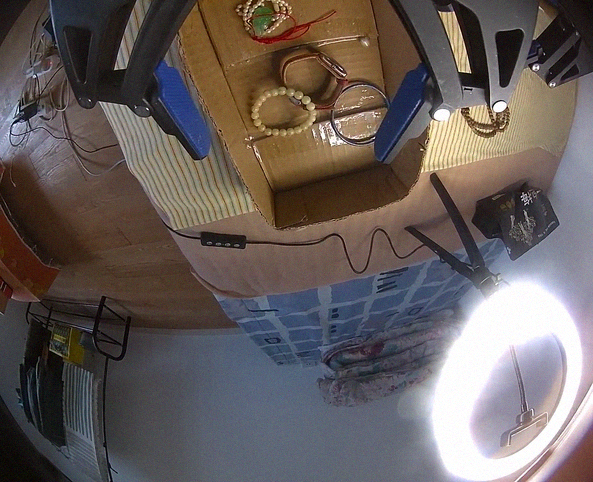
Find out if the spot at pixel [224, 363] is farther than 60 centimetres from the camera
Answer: yes
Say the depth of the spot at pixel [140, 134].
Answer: Around 20.3 centimetres.
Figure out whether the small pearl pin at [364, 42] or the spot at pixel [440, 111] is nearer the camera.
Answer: The spot at pixel [440, 111] sits closer.
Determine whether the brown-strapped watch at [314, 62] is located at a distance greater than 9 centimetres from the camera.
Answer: yes
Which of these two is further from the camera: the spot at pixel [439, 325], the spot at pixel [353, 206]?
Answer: My answer is the spot at pixel [439, 325].
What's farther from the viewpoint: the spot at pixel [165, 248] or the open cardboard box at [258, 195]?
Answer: The spot at pixel [165, 248] is further away.
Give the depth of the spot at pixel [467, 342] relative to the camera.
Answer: The spot at pixel [467, 342] sits about 19.0 centimetres away.
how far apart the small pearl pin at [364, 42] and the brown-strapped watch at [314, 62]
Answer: Just about 5.6 centimetres.
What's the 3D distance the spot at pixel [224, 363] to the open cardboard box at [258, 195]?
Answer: The distance is about 153.8 centimetres.
